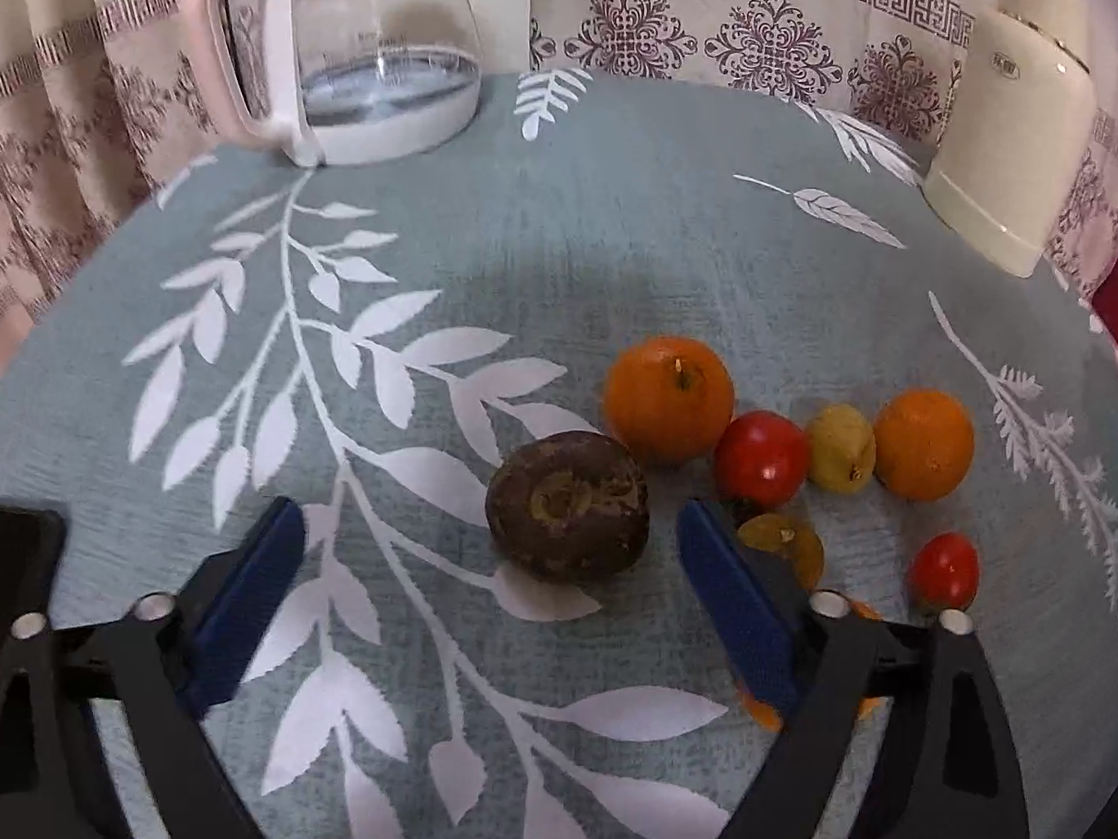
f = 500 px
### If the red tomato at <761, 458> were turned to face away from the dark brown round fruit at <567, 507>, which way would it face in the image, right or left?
right

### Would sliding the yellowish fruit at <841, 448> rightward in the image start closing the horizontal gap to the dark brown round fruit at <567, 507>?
no

